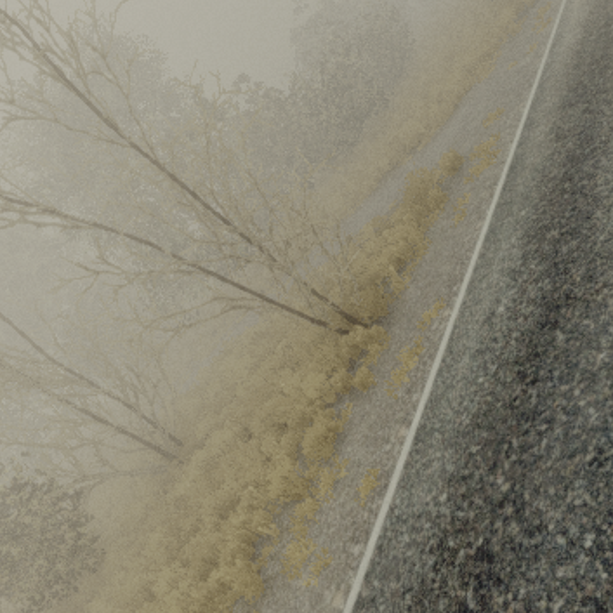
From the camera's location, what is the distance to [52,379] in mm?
13857

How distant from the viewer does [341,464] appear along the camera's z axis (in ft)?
26.0

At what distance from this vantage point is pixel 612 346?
4.69 metres

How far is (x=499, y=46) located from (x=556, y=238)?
499 inches

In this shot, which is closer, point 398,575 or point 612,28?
point 398,575

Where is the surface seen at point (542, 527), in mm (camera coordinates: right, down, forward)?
(1820, 1660, 4254)

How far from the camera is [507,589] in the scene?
4.22m

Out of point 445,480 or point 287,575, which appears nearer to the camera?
point 445,480

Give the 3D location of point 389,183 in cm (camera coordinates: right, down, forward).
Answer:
(274, -401, 1734)

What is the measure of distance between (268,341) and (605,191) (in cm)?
983

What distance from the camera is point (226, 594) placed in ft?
28.3

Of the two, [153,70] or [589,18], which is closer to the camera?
[589,18]

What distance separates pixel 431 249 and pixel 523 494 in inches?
251

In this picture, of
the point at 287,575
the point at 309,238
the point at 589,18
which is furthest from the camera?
the point at 309,238

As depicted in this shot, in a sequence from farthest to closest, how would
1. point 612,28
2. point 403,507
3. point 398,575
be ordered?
point 612,28 → point 403,507 → point 398,575

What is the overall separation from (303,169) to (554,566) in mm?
23774

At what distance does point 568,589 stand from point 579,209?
4.40 metres

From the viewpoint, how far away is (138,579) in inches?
453

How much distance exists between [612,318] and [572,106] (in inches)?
207

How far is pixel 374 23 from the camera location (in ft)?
89.1

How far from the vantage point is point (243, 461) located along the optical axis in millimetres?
10604

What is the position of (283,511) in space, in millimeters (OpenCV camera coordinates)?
(-268, 2979, 8705)

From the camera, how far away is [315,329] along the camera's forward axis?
11.7 metres
